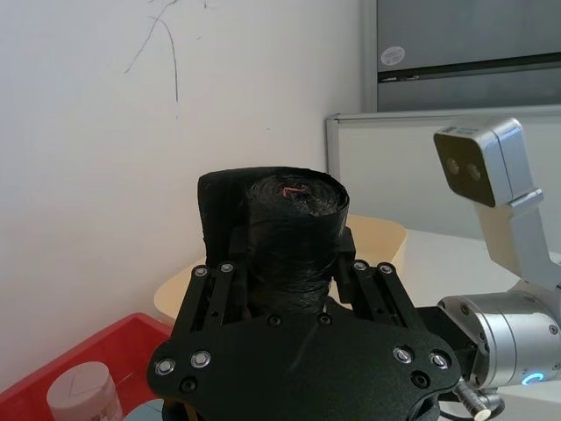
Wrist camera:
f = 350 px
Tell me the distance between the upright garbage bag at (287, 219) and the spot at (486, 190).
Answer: I'd say 0.105 m.
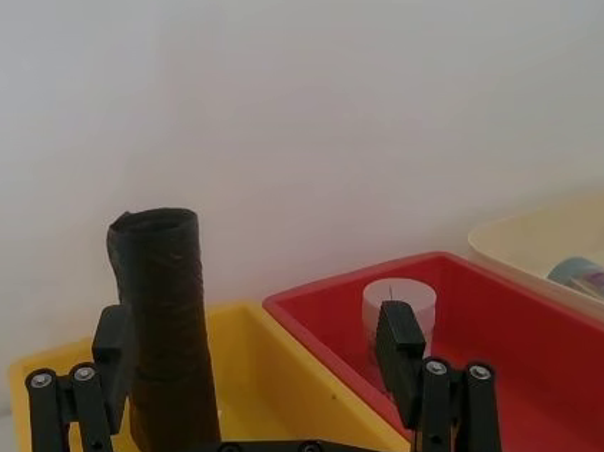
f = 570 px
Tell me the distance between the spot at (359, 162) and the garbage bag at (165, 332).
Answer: I'd say 0.262 m.
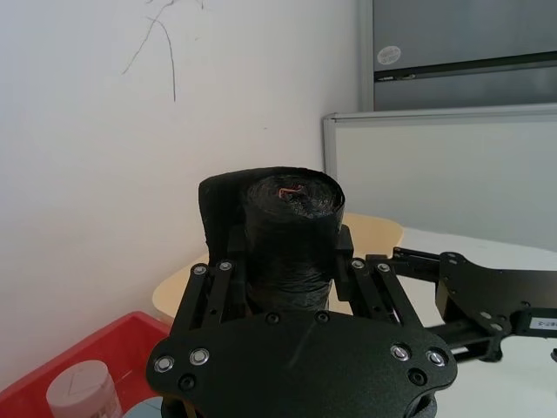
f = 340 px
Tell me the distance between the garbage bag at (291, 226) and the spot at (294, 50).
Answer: I'd say 0.601 m.
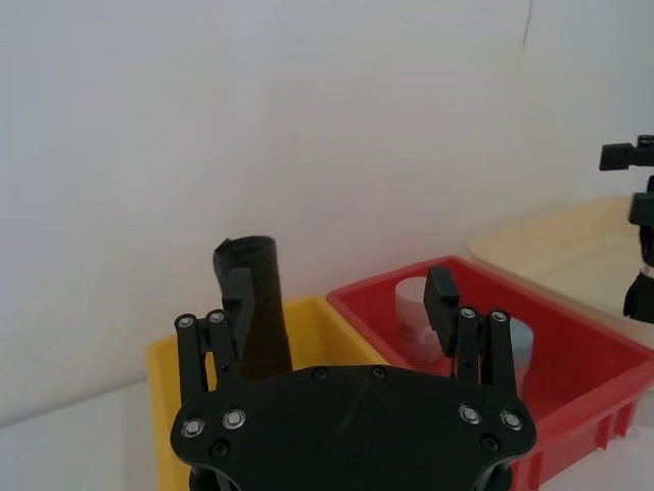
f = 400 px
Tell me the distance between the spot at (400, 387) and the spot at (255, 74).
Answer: I'd say 0.349 m.
